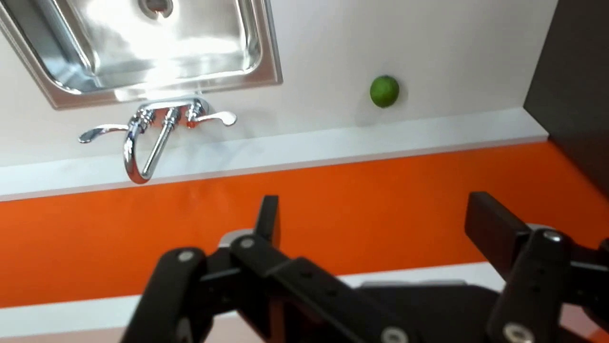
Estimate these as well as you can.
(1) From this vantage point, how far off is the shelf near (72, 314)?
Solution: 29.5 centimeters.
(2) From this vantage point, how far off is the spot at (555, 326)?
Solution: 7.3 centimeters.
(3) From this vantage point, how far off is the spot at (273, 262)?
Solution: 10.4 centimeters.
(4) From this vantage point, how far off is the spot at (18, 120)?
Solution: 73.9 centimeters.
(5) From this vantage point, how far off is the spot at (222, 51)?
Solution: 70.7 centimeters.
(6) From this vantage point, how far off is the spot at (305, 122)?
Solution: 77.7 centimeters.
